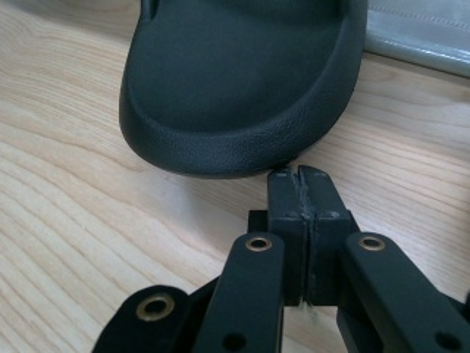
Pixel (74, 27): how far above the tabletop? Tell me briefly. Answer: Its height is 0.0 centimetres.
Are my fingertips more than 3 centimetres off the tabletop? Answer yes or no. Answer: No.
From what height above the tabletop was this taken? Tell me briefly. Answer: The camera is at 12.2 centimetres.
